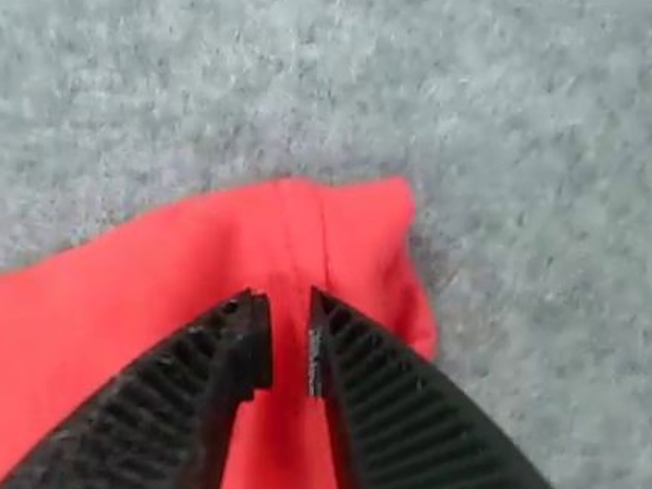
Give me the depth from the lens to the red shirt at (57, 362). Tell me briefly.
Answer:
14.6 cm, roughly.
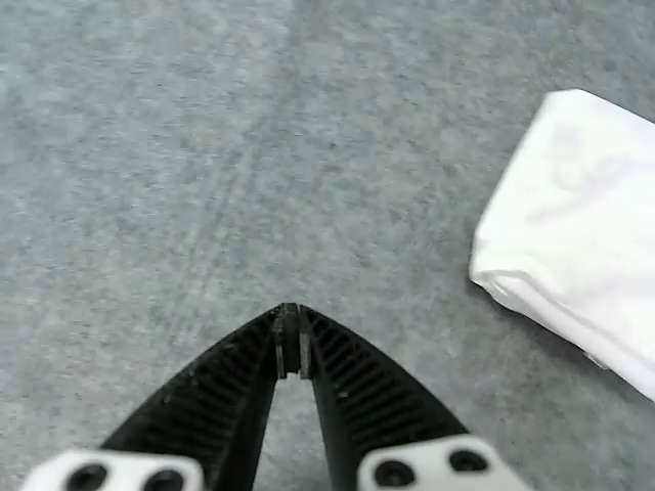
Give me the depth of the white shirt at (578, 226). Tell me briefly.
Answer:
29.5 cm, roughly.
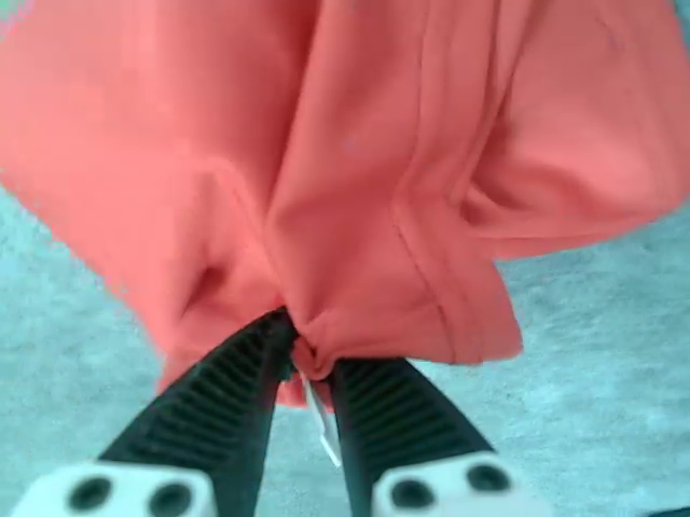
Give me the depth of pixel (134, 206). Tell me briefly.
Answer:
17.8 cm, roughly.
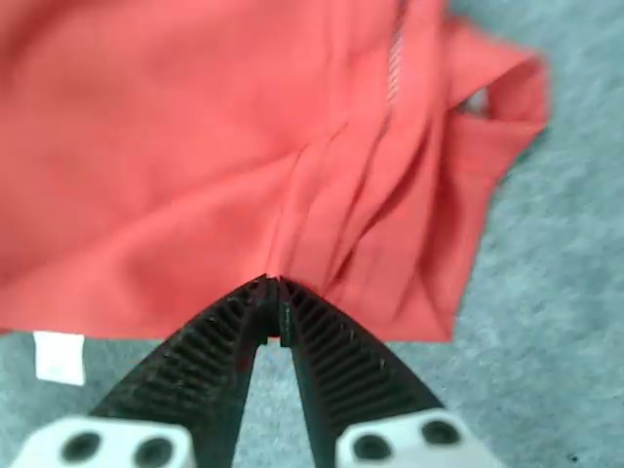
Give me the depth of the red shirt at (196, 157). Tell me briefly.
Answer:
17.2 cm, roughly.
